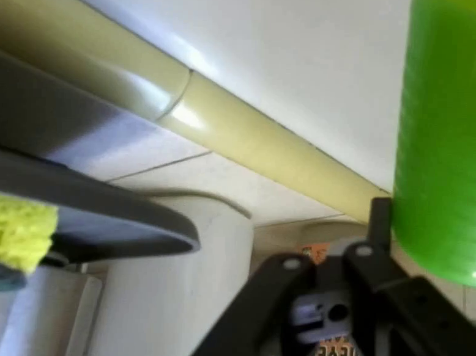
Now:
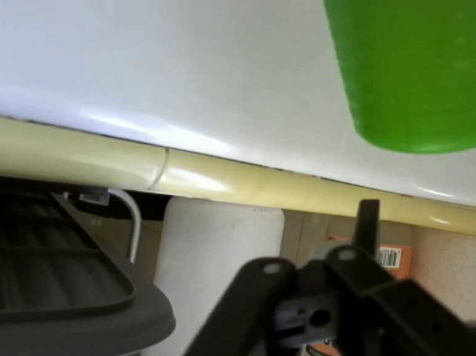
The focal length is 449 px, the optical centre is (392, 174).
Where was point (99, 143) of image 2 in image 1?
[129, 45]
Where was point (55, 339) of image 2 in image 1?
[101, 196]
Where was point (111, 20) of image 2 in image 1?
out of view
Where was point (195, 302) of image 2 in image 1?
[161, 312]
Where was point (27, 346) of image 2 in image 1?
[74, 192]
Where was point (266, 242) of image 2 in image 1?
[238, 250]
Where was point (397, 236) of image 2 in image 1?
hidden
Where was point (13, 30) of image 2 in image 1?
out of view
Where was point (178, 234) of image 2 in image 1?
hidden
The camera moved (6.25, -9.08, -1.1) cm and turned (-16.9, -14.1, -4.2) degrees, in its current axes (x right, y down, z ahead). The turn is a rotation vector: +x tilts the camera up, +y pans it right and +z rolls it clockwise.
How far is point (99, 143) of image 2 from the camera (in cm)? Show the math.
In image 1: (129, 45)
Lens distortion: small
Without the rotation = (129, 45) rotated by (16.9, 14.1, 4.2) degrees = (251, -109)
Shift in y = -109 − 143 = -252 px
Pixels from centre = -109 − 174 = -283 px
Depth = (focal length × move down − pixels from centre × move ahead) / shift = (449 × (-9.08) − (-283) × (-1.1)) / (-252) = (-4076.92 − 311.3) / (-252) = -4388.22 / (-252) = 17.4 cm
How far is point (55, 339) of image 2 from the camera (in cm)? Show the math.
In image 1: (101, 196)
Lens distortion: small
Without the rotation = (101, 196) rotated by (16.9, 14.1, 4.2) degrees = (236, 50)
Shift in y = 50 − 339 = -289 px
Pixels from centre = 50 − 174 = -124 px
Depth = (focal length × move down − pixels from centre × move ahead) / shift = (449 × (-9.08) − (-124) × (-1.1)) / (-289) = (-4076.92 − 136.4) / (-289) = -4213.32 / (-289) = 14.6 cm
